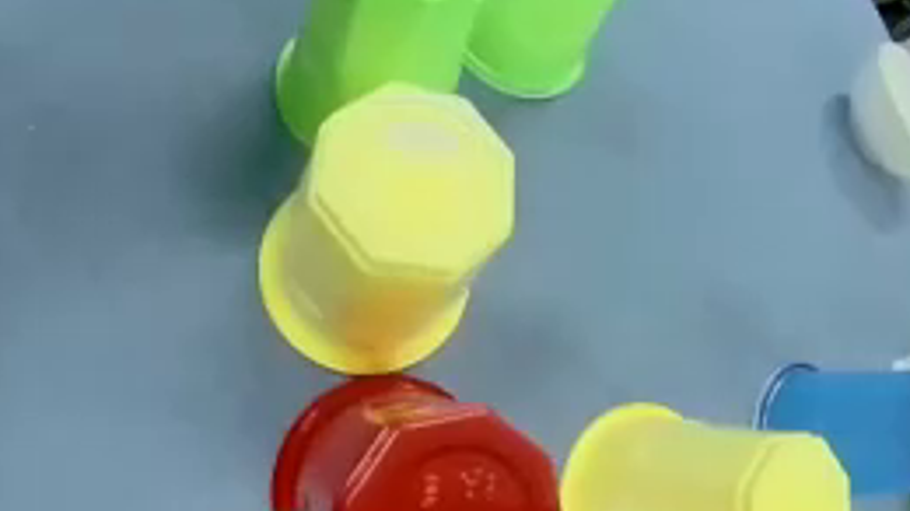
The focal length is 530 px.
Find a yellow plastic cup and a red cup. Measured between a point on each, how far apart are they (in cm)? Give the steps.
Yellow plastic cup: at (369, 264), depth ≈ 10.8 cm
Red cup: at (432, 505), depth ≈ 10.7 cm
Offset across the image ≈ 5.3 cm
Depth offset = 10.8 − 10.7 = 0.1 cm
Total distance = √(offset across the image² + depth offset²) = √(5.3² + 0.1²) = 5.3 cm
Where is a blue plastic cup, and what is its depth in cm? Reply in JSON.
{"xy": [904, 435], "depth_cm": 16.3}
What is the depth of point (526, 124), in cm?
22.9
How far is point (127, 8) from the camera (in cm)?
18.4
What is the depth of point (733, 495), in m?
0.126
